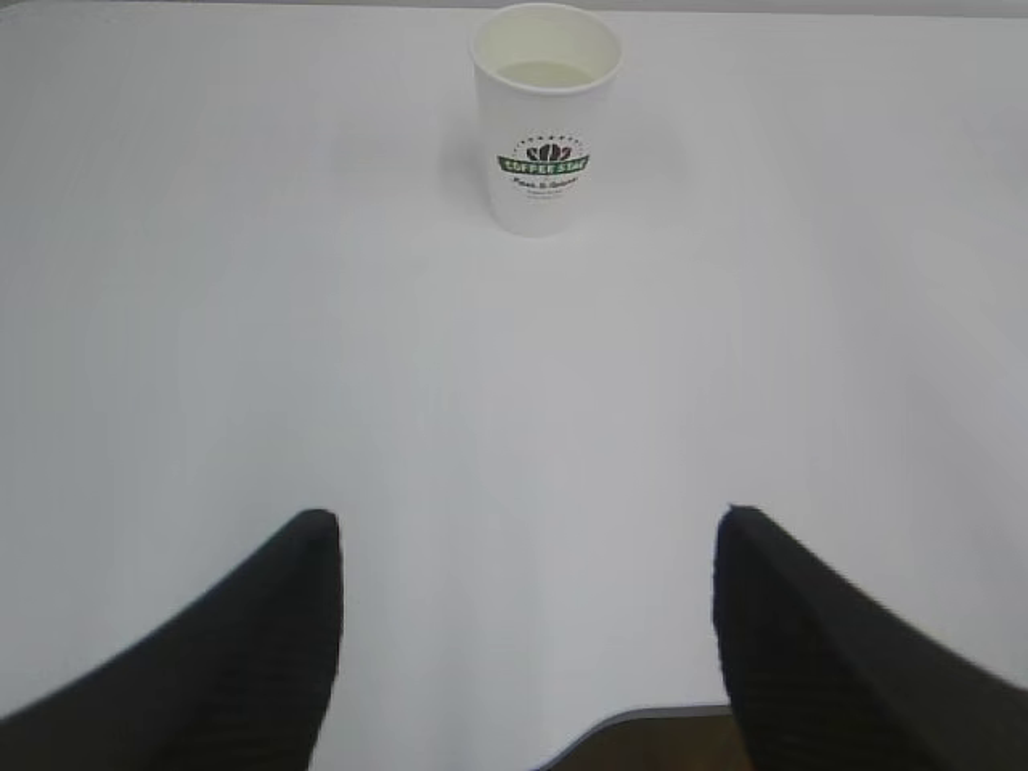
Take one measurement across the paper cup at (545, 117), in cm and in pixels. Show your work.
Physical span ≈ 6.8 cm
Endpoints: (480, 125), (600, 112)
Apparent span = √((600 − 480)² + (125 − 112)²) = 121 px
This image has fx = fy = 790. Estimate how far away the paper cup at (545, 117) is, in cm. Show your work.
Distance = focal length × physical span ÷ apparent span = 790 × 6.8 ÷ 121 = 44.4 cm
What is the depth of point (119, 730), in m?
0.067
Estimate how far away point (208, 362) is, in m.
0.428
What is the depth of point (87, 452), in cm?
39.0
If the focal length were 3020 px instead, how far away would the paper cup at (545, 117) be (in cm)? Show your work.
Distance = focal length × physical span ÷ apparent span = 3020 × 6.8 ÷ 121 = 169.7 cm
